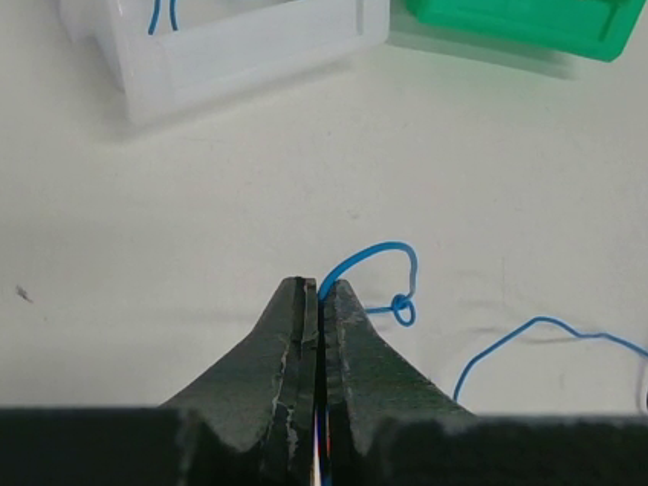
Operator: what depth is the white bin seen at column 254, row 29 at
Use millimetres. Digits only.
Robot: 251
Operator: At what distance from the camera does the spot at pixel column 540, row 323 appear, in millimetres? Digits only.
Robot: 307
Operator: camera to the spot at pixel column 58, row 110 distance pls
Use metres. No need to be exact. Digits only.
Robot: 0.26
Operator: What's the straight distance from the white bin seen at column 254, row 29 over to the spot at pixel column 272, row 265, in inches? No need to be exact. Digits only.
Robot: 4
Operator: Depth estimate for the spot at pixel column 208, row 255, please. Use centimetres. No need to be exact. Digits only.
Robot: 26
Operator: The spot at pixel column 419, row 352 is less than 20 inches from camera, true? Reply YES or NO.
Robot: YES.
